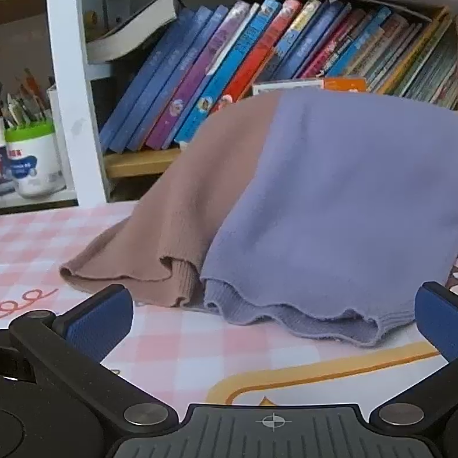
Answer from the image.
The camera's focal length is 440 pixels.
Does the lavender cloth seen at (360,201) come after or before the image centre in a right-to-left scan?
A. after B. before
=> B.
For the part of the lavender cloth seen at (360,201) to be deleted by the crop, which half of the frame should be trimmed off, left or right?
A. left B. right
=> B.
